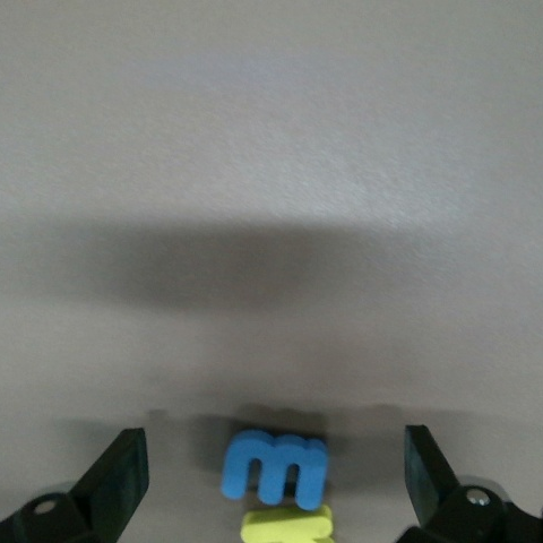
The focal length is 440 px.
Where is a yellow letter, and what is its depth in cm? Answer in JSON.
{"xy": [287, 526], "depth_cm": 15.7}
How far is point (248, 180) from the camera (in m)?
0.154
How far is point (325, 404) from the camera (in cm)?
16.1
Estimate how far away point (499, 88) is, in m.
0.152
